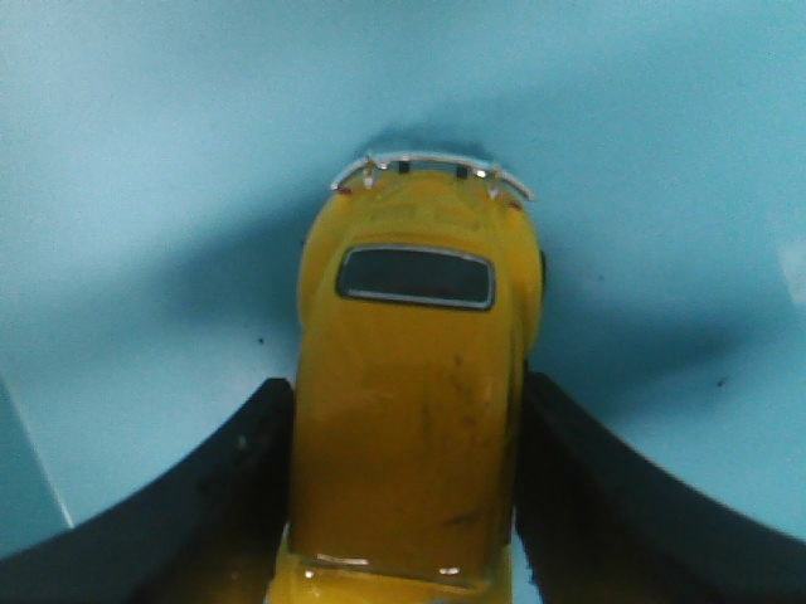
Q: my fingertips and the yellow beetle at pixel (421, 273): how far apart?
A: 0.04 m.
